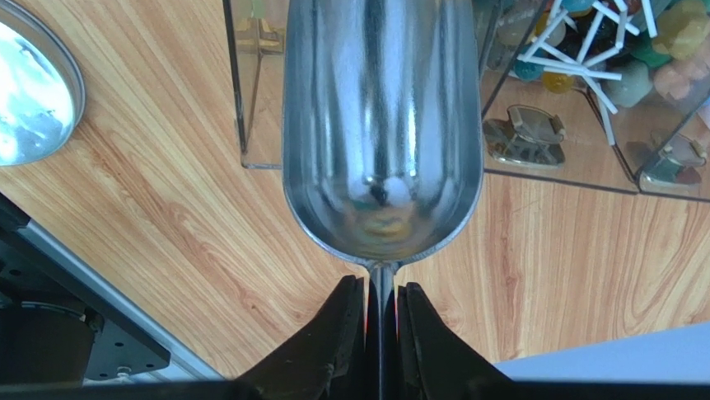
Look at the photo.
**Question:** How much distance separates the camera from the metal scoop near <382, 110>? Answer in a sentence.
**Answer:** From the lens, the metal scoop near <382, 110> is about 4.3 inches away.

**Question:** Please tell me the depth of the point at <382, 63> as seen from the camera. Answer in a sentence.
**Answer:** In camera coordinates, the point at <382, 63> has a depth of 4.3 inches.

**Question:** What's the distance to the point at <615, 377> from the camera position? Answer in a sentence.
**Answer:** From the lens, the point at <615, 377> is about 19.8 inches away.

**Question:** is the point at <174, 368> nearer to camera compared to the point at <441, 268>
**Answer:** No

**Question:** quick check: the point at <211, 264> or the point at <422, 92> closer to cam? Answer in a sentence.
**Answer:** Of the point at <211, 264> and the point at <422, 92>, the shallower in depth is the point at <422, 92>.

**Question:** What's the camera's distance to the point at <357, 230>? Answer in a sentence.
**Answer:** Judging by eye, the point at <357, 230> is 4.5 inches from the camera.

